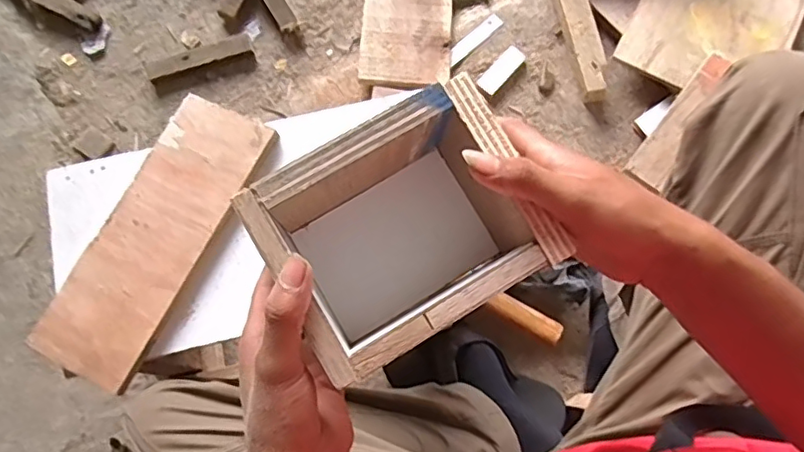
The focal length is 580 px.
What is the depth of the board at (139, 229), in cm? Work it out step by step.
Endpoints: (229, 109), (71, 372)
Physical size ~ 30.8 cm
Apparent size = sqrt((229 - 71)**2 + (372 - 109)**2) = 307 px
Depth = focal length * physical size / apparent size = 580 * 30.8 / 307 = 58.2 cm
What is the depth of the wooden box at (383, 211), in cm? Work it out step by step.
Endpoints: (270, 272), (508, 137)
Physical size ~ 17.6 cm
Apparent size = sqrt((508 - 270)**2 + (272 - 137)**2) = 274 px
Depth = focal length * physical size / apparent size = 580 * 17.6 / 274 = 37.3 cm
